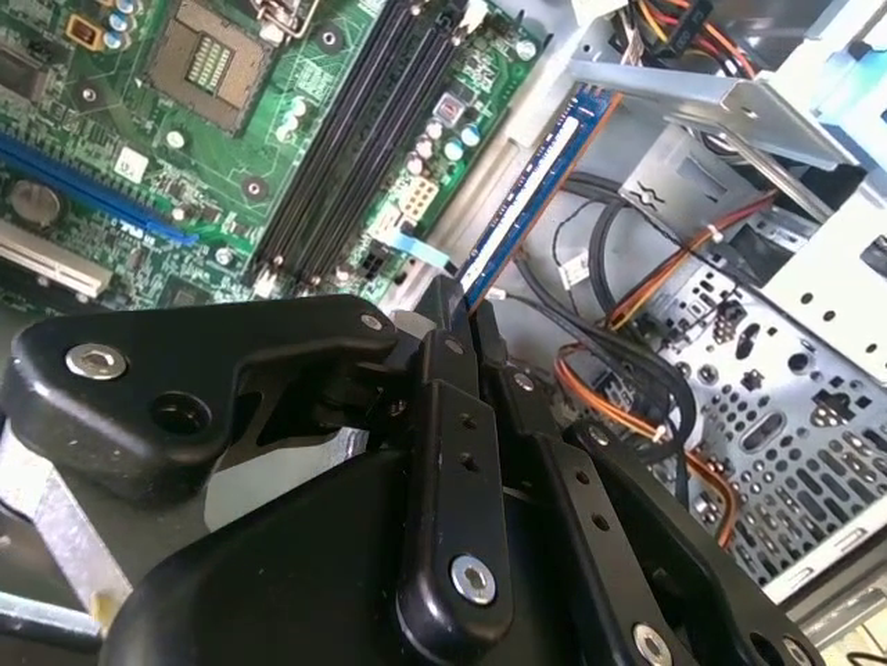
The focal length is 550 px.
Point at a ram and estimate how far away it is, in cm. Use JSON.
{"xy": [534, 192], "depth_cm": 14.5}
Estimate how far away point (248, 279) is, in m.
0.263
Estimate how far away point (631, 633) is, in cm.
6.5
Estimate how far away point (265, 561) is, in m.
0.060
